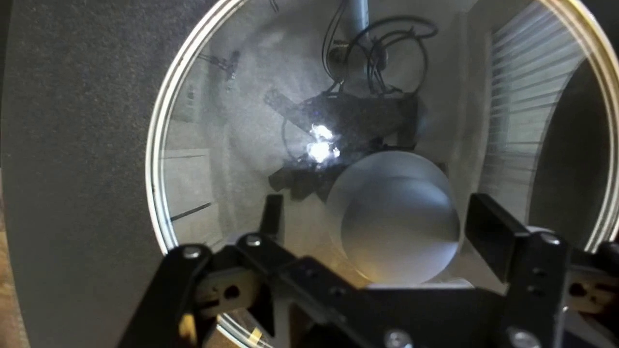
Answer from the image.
- Camera distance of the spot at pixel (405, 230)? No need to be exact. Tell me briefly.
- About 0.15m.
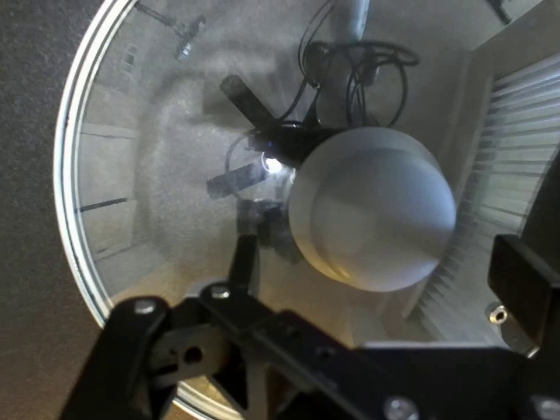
- Camera distance of the spot at pixel (206, 220)? No need to be exact. Tell me briefly.
- About 0.21m.
